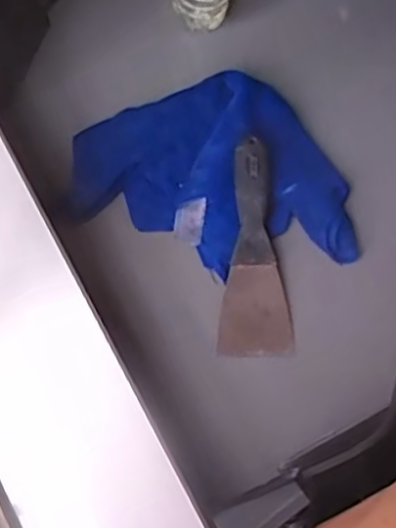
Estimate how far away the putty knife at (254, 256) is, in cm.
61.8
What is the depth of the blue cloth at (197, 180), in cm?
64.3
